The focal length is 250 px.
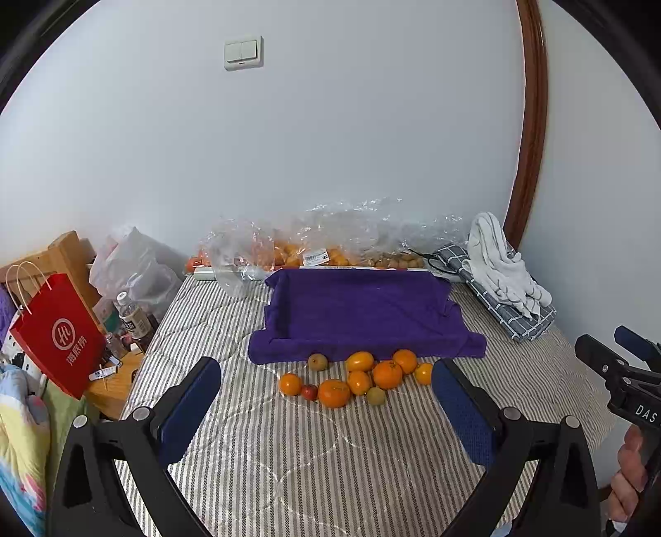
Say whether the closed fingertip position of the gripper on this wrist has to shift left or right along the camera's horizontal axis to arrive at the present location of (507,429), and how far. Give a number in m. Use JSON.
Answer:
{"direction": "right", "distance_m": 0.056}

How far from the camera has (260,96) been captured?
0.436 m

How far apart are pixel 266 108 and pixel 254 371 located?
0.534 metres

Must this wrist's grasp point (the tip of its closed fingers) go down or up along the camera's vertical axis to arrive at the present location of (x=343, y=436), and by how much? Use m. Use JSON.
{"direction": "down", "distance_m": 0.150}

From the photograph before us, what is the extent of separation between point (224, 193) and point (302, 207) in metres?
0.201

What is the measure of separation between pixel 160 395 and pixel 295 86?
64.3 cm

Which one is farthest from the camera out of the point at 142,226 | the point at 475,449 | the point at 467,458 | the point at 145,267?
the point at 142,226

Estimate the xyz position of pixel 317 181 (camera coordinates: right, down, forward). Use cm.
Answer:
(-2.2, -24.8, 57.2)

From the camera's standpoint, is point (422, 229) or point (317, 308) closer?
point (317, 308)

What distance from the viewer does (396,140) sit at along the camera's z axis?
0.522 metres

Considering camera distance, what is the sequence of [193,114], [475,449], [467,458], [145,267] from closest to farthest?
[475,449] → [467,458] → [193,114] → [145,267]

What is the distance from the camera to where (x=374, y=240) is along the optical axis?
590mm

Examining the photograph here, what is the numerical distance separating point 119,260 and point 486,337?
31.80 inches

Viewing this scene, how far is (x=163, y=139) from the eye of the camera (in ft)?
1.485

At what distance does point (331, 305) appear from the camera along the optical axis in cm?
48.2

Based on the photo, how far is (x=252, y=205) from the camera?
59.1cm

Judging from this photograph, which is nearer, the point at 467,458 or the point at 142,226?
the point at 467,458

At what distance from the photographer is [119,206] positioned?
529 mm

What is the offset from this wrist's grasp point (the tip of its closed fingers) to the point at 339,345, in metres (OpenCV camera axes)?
(0.018, 0.051, 0.230)

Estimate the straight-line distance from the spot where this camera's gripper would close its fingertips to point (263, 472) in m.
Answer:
0.217

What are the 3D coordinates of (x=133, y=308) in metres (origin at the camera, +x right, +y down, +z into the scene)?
(-0.440, 0.051, 0.453)

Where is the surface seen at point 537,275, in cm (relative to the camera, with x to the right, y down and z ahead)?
(64.2, -3.2, 57.9)

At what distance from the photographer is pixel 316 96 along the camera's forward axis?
451 mm

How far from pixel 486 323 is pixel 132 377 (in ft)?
2.792

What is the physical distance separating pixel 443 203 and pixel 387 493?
67.0 cm

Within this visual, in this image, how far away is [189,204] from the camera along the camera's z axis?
568 millimetres

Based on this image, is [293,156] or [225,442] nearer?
[225,442]
